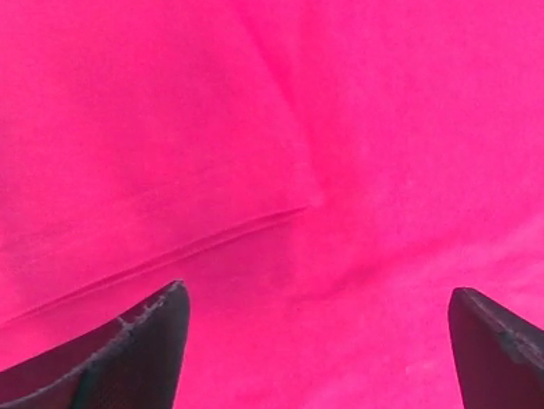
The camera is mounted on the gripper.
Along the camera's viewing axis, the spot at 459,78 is 8 inches out.
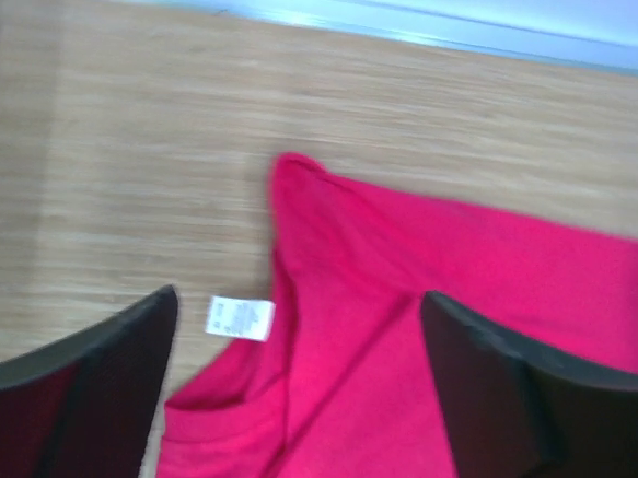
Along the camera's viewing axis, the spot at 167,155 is 12 inches out.
